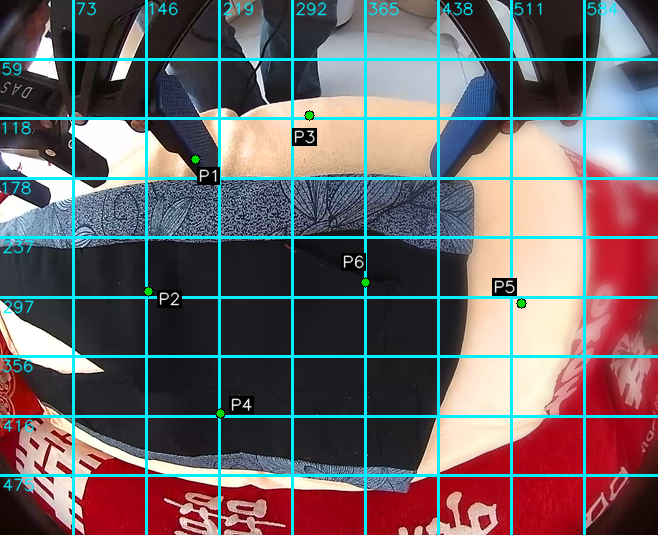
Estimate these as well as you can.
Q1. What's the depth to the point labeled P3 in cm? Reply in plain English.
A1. The range from the camera to the point labeled P3 is 21.4cm.

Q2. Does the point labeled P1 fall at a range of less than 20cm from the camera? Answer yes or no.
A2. yes

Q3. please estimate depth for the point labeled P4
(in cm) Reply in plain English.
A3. The distance between the lens and the point labeled P4 is 24.9cm.

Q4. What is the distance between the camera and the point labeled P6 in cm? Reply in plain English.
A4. Relative to the camera, the point labeled P6 sits at a depth of 19.6cm.

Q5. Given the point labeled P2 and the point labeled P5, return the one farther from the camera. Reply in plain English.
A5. Of the point labeled P2 and the point labeled P5, the one with the larger depth is the point labeled P5.

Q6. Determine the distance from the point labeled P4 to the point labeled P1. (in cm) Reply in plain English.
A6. Going straight from the point labeled P4 to the point labeled P1 covers 29.5cm.

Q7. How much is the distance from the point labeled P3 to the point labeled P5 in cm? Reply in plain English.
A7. The real-world distance between the point labeled P3 and the point labeled P5 is approximately 32.6cm.

